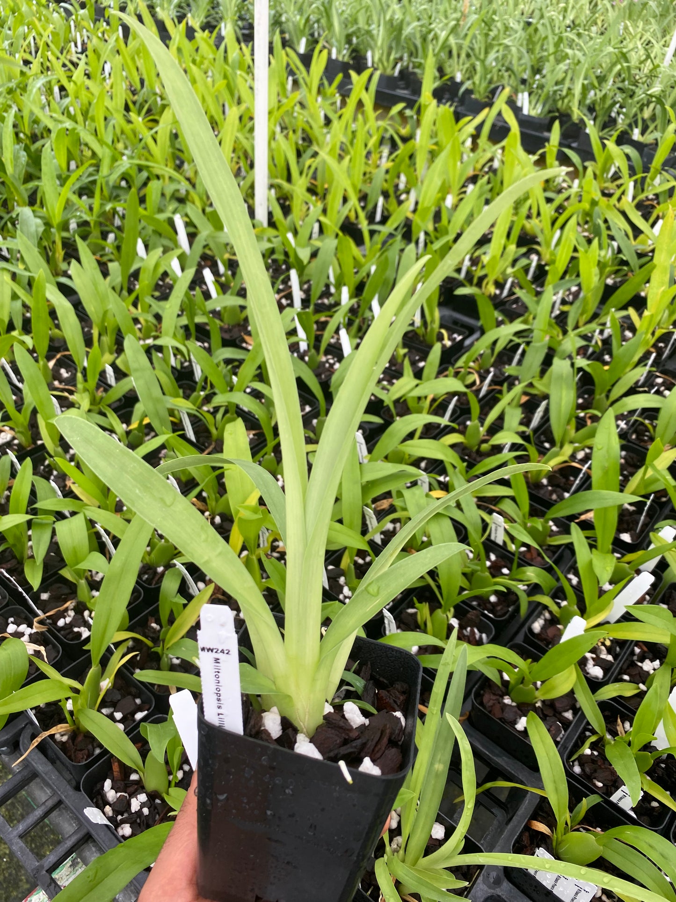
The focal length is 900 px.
A string stretched from the white tag in pot at pixel (220,667) to pixel (295,513) would measure 0.072m.
In camera coordinates, the orchid seedling at pixel (303,499) has a depth of 0.387m.
Relative to the camera, pixel (357,730) sits at a depth of 0.399m.
From the green strap-like leaf at pixel (178,529) to the orchid seedling at pixel (303,499) it is 0.060m.
